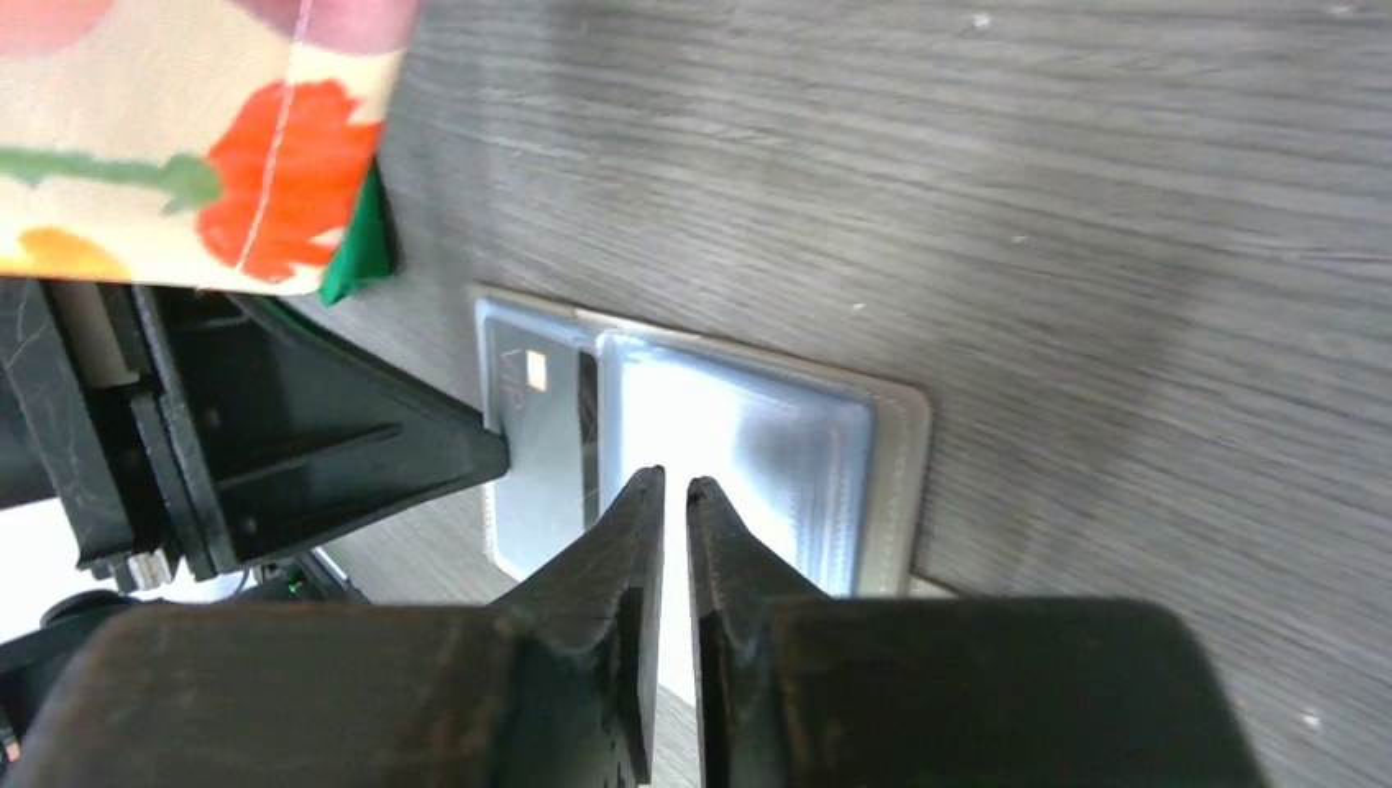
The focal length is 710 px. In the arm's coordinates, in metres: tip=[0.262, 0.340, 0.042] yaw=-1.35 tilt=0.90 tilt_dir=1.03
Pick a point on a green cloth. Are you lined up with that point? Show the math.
Green cloth: at (360, 266)
Where the gripper would land if lowered straight down: (756, 451)
Gap right in the picture ~ -0.167 m
Gap up in the picture ~ 0.033 m
Picture right, in the arm's axes = (cos(yaw), sin(yaw)) = (cos(-1.35), sin(-1.35)) = (0.219, -0.976)
Picture up, in the arm's axes = (-sin(yaw), cos(yaw)) = (0.976, 0.219)
Move = gap right * picture right + gap up * picture up = -0.167 * (0.219, -0.976) + 0.033 * (0.976, 0.219) = (-0.004, 0.170) m
New position = tip + move = (0.262, 0.340) + (-0.004, 0.170) = (0.258, 0.510) m
Length of the move = sqrt((-0.004)**2 + 0.170**2) = 0.170 m
Lined up (within 0.02 m)? 0.170 >= 0.02, so no
